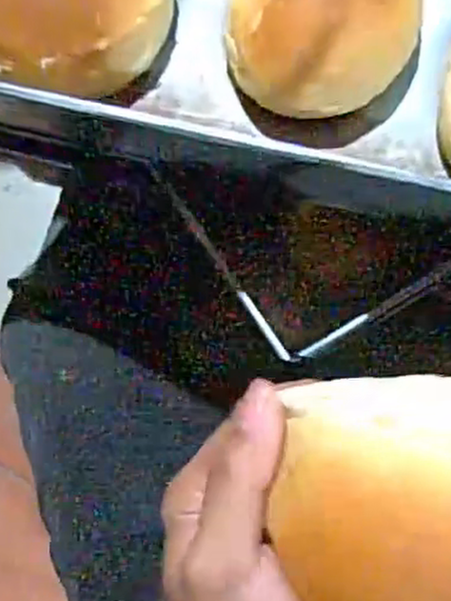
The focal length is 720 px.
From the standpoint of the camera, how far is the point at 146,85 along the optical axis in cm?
41.3

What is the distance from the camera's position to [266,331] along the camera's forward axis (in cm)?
38.4

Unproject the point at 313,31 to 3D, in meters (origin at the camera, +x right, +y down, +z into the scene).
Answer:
(0.042, -0.123, 0.356)

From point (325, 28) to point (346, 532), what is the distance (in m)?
0.25

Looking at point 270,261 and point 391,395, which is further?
point 270,261

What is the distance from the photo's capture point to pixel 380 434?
7.59 inches

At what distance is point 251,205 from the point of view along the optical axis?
400mm

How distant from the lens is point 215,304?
1.326ft

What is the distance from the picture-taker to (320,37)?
357 mm

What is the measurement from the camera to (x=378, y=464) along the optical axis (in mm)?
191

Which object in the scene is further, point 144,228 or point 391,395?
point 144,228

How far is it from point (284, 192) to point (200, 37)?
9.6cm

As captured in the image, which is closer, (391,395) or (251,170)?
(391,395)

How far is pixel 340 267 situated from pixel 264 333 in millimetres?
54

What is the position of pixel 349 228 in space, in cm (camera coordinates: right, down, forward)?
(6.7, -3.7, 38.8)

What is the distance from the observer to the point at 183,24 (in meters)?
0.42

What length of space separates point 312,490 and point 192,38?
292 millimetres

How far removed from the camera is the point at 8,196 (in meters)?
0.95

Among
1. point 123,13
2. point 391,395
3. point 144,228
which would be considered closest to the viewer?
point 391,395

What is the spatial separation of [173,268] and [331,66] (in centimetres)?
13.5

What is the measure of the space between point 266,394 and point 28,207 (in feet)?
2.54

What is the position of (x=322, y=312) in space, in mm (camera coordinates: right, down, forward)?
(52, 7, 383)

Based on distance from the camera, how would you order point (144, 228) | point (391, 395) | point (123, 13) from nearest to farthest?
1. point (391, 395)
2. point (123, 13)
3. point (144, 228)
